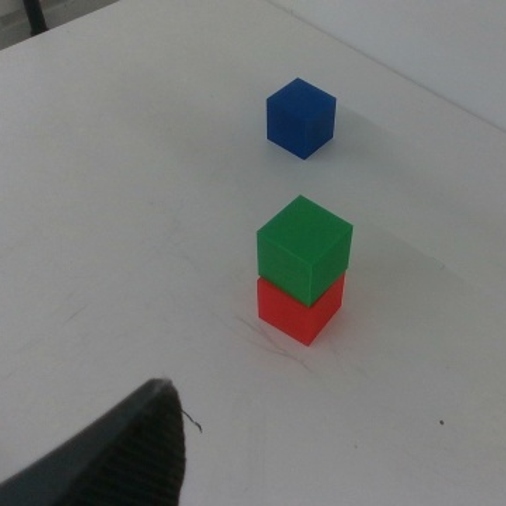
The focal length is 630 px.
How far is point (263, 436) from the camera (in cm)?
47.3
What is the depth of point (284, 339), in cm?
52.8
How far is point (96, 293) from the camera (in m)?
0.540
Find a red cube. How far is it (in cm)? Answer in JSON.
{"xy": [295, 318], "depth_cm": 49.9}
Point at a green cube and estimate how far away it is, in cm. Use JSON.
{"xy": [305, 236], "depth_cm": 44.7}
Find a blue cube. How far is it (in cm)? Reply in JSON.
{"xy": [298, 104], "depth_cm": 63.4}
